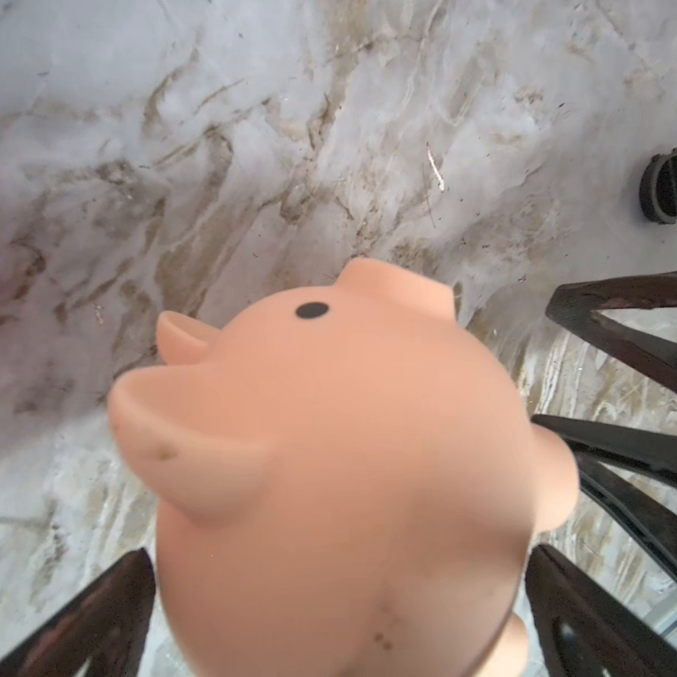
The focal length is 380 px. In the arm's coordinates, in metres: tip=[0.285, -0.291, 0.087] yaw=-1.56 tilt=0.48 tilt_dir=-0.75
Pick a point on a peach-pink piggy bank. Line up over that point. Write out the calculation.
Peach-pink piggy bank: pixel (357, 584)
Where the gripper would land: (342, 567)
Offset right in the picture ≈ -0.006 m, after correcting for the viewing angle (in raw pixels, the point is right of the landing spot)
Offset up in the picture ≈ 0.014 m, after correcting for the viewing angle (in raw pixels, the point is below the landing spot)
Picture right, in the arm's axes = (cos(yaw), sin(yaw)) = (cos(-1.56), sin(-1.56)) = (0.011, -1.000)
Picture up, in the arm's axes = (-sin(yaw), cos(yaw)) = (1.000, 0.011)
Move = offset right · picture right + offset up · picture up = -0.006 · (0.011, -1.000) + 0.014 · (1.000, 0.011) = (0.014, 0.006) m
New position = tip + move = (0.285, -0.291) + (0.014, 0.006) = (0.299, -0.285) m
Distance to move = √(0.014² + 0.006²) = 0.015 m
Lined up before moving (within 0.02 m)? 0.015 < 0.02, so yes
